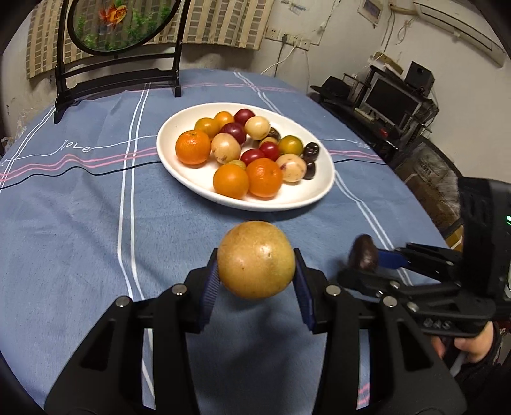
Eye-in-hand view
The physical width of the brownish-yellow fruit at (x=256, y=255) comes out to 1.7 inches.
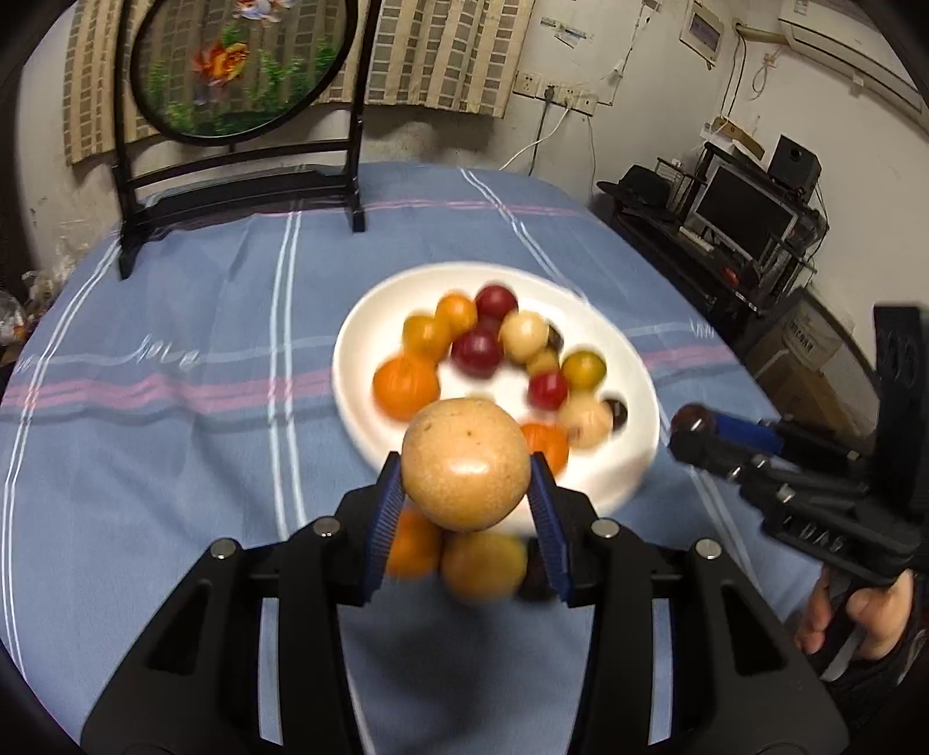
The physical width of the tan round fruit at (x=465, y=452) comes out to 1.6 inches.
